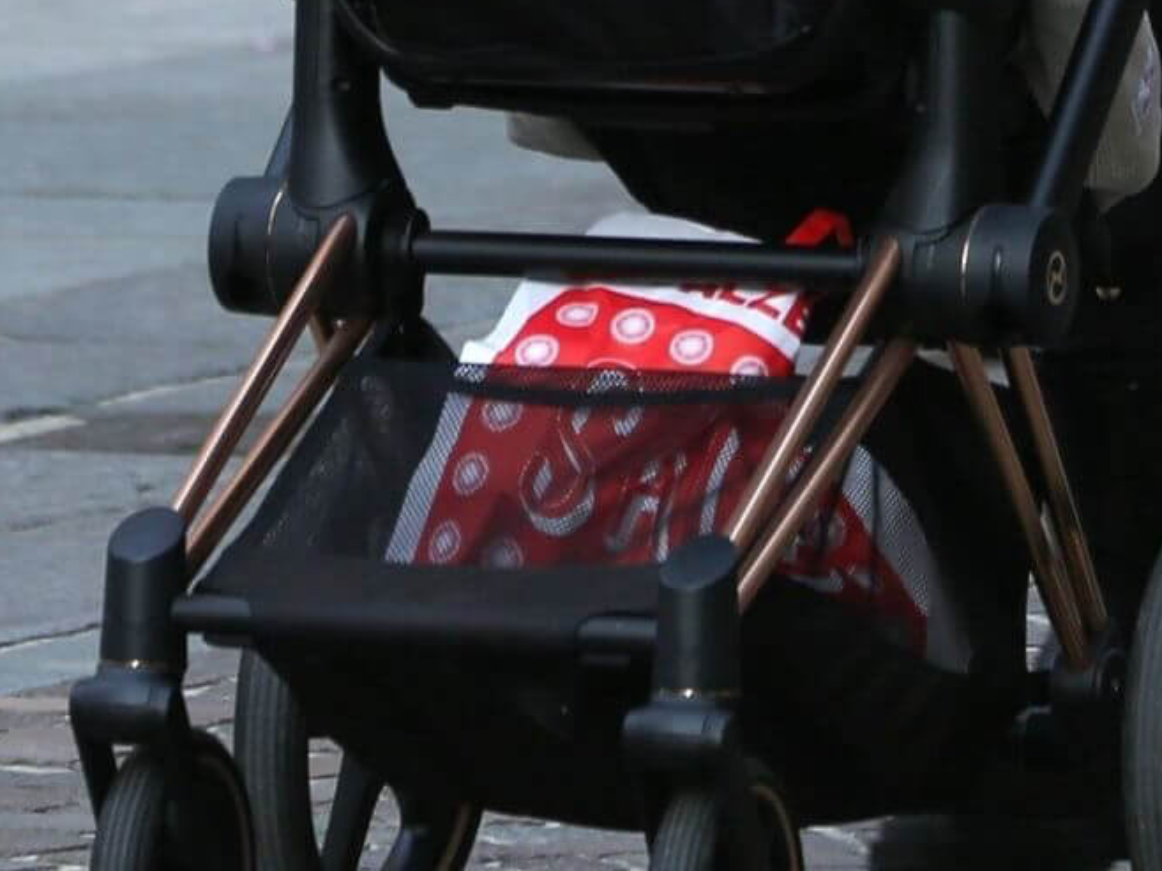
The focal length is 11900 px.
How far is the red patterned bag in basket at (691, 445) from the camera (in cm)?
698.8
